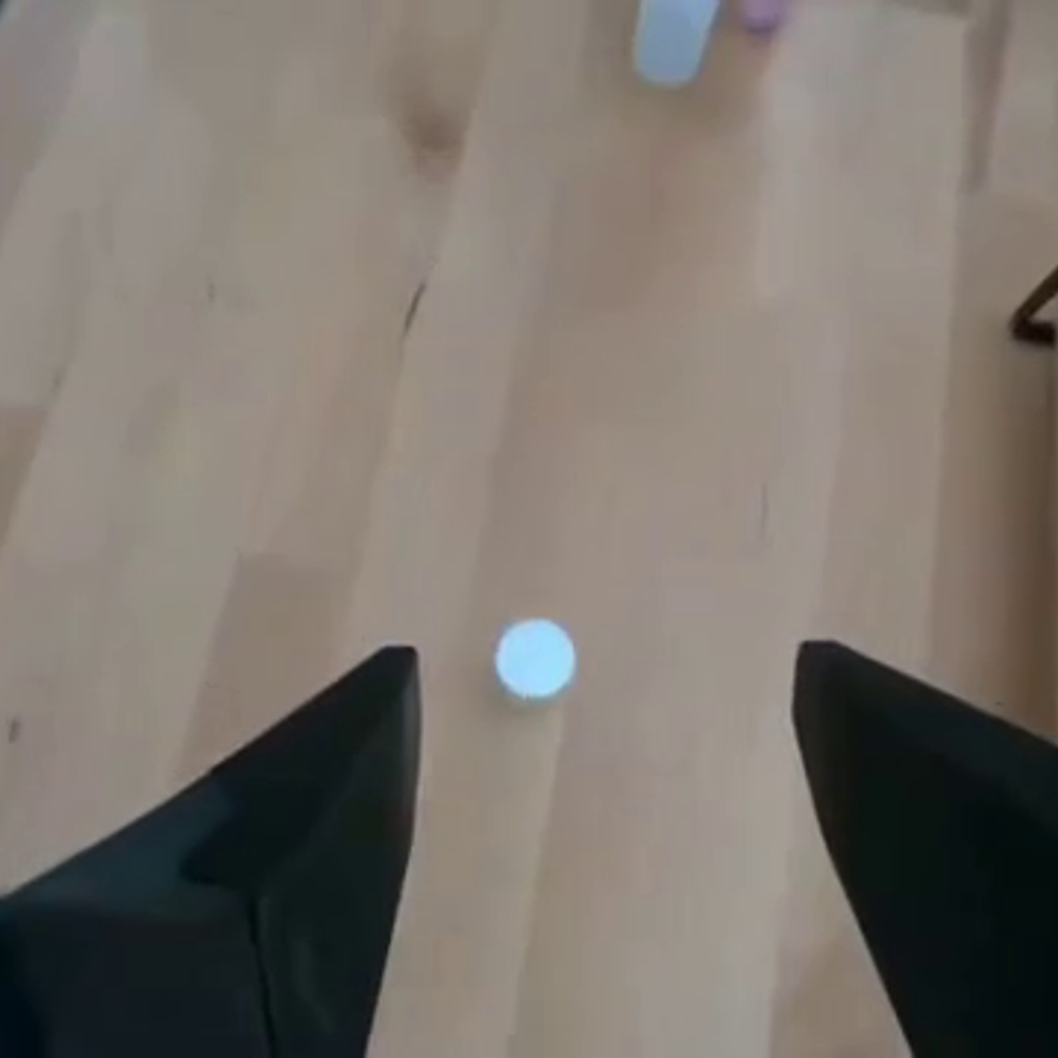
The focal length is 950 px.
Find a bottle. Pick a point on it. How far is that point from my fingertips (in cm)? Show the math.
Where the fingertips would meet: pixel (611, 677), depth ≈ 10.9 cm
Bottle: pixel (533, 662), depth ≈ 31.9 cm
Ahead = object depth - fingertip depth = 31.9 - 10.9 = 21.0 cm
Right of the fingertips ≈ -0.6 cm
Down from the fingertips ≈ 3.1 cm
Distance = √(ahead² + right² + down²) = √(21.0² + (-0.6)² + 3.1²) = 21.2 cm
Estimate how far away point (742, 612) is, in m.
0.390
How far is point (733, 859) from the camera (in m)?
0.361
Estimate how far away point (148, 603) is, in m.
0.381
